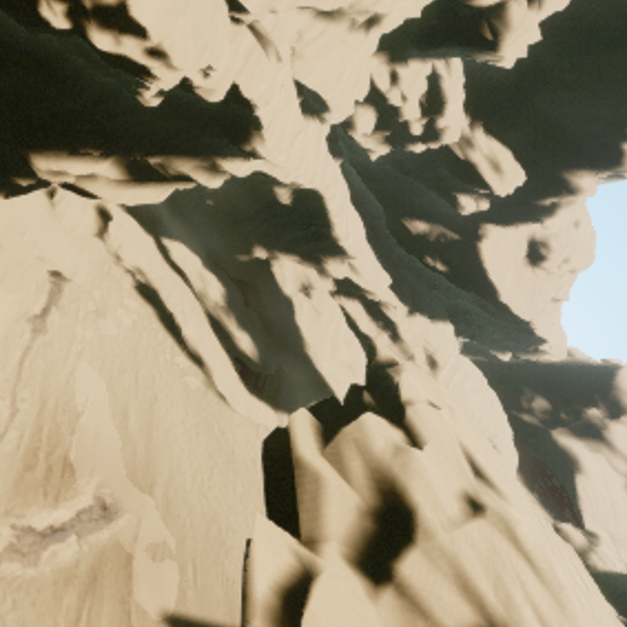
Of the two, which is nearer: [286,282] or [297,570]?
[297,570]

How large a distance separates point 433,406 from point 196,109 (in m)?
12.3

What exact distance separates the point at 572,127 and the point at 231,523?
33.3 meters

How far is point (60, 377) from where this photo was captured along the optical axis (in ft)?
98.5

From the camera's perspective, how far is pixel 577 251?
203ft

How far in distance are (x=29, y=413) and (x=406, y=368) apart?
66.7 ft

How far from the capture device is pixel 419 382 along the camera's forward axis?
11.9 m

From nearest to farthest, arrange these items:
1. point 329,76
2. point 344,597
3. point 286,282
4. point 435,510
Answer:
point 344,597 < point 435,510 < point 329,76 < point 286,282

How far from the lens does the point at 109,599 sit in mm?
26300

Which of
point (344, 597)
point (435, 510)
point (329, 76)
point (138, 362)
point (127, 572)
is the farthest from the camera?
point (138, 362)

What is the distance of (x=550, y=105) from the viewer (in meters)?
48.1

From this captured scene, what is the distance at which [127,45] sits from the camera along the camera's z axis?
408 inches

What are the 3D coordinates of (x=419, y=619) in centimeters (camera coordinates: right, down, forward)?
(88, 278, 786)

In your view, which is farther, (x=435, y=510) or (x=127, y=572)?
(x=127, y=572)

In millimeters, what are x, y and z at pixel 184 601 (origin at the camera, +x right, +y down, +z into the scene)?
(-5073, 10403, 28648)

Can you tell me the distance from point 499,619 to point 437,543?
2.64 ft

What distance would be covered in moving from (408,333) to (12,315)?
32.1m

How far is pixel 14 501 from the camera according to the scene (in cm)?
2555

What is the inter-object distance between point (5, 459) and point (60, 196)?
14.0 meters

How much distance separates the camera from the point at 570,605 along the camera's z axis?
29.1ft

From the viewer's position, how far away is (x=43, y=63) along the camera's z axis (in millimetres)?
16549

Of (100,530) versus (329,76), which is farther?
(100,530)

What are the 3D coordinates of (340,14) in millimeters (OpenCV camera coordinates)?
(908, -9672, 22282)
